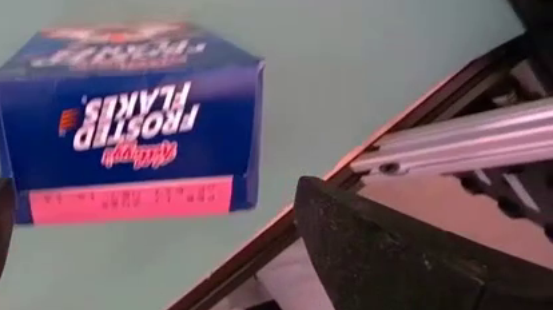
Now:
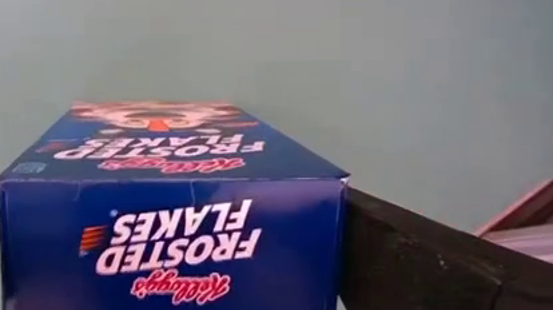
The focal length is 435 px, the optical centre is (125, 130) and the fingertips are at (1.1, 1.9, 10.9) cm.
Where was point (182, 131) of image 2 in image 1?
[137, 40]
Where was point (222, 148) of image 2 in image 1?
[170, 51]
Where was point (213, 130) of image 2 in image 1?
[163, 38]
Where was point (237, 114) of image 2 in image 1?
[186, 27]
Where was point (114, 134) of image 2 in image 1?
[81, 45]
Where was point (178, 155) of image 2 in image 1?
[134, 57]
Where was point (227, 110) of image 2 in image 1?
[179, 25]
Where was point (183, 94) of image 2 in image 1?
[137, 14]
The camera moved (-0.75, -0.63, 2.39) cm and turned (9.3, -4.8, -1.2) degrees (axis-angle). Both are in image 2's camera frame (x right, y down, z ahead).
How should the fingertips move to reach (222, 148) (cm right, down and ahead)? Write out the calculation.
Match in image 1: (170, 51)
Lens distortion: small
Without the rotation = (170, 51) rotated by (-9.3, 4.8, 1.2) degrees = (207, 123)
Parallax in y = 123 - 148 = -25 px
Pixels from centre = 123 - 130 = -7 px
Depth = (focal length · move down - pixels from centre · move ahead) / parallax = (435 · (-0.63) - (-7) · 2.39) / (-25) = (-274.05 - (-16.73)) / (-25) = -257.32 / (-25) = 10.3 cm
Right of the camera = (x - centre x) · depth / focal length = (222 - 125) · 10.3 / 435 = 2.3 cm
Down from the camera = (y - centre y) · depth / focal length = (148 - 130) · 10.3 / 435 = 0.4 cm
From the fingertips = (right, down, depth) - fingertips = (2.3, 0.4, 10.3) - (1.1, 1.9, 10.9) = (1.2, -1.5, -0.6) cm
Is that point where the fingertips would close? maybe
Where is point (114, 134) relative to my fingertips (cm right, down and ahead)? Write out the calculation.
Match in image 1: (81, 45)
Lens distortion: small
Without the rotation = (81, 45) rotated by (-9.3, 4.8, 1.2) degrees = (119, 116)
Parallax in y = 116 - 134 = -18 px
Pixels from centre = 116 - 130 = -14 px
Depth = (focal length · move down - pixels from centre · move ahead) / parallax = (435 · (-0.63) - (-14) · 2.39) / (-18) = (-274.05 - (-33.46)) / (-18) = -240.59 / (-18) = 13.4 cm
Right of the camera = (x - centre x) · depth / focal length = (114 - 125) · 13.4 / 435 = -0.3 cm
Down from the camera = (y - centre y) · depth / focal length = (134 - 130) · 13.4 / 435 = 0.1 cm
From the fingertips = (right, down, depth) - fingertips = (-0.3, 0.1, 13.4) - (1.1, 1.9, 10.9) = (-1.4, -1.8, 2.5) cm
Is that point where the fingertips would close? no
